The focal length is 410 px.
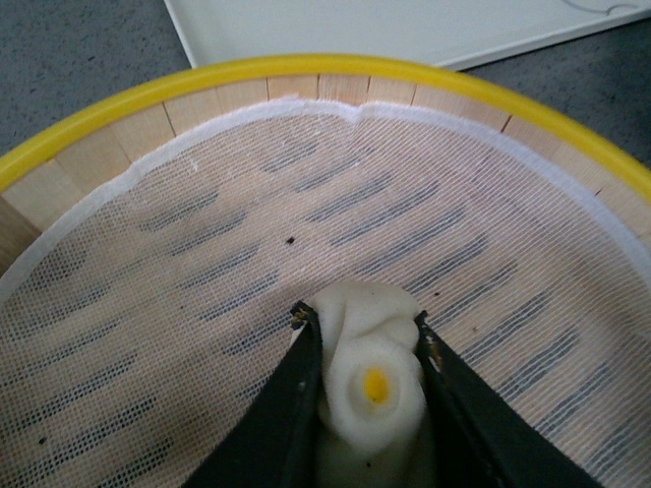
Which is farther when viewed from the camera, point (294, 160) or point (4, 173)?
point (294, 160)

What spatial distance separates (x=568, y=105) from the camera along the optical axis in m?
0.22

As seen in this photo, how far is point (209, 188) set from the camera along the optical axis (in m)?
0.14

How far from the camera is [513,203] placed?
0.466 ft

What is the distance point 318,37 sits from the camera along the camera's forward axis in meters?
0.24

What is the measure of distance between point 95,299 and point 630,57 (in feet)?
1.03

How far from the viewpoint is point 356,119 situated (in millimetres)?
148

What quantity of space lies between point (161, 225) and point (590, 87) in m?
0.24

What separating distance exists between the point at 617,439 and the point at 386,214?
0.311ft

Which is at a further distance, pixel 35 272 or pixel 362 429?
pixel 35 272

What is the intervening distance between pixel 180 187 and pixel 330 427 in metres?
0.10

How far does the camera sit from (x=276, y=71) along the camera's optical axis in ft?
0.44

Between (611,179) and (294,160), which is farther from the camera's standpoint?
(294,160)

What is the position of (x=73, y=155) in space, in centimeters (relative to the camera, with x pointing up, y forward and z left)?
(2.8, 11.8, 7.4)

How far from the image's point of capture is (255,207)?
5.71 inches

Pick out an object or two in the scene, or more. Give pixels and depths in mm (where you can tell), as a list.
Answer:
- tray (407,20): 255 mm
- basket wall (306,69): 135 mm
- white mesh liner (204,245)

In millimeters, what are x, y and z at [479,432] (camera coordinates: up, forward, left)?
(-29, 63, -24)

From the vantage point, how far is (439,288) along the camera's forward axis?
0.13 metres
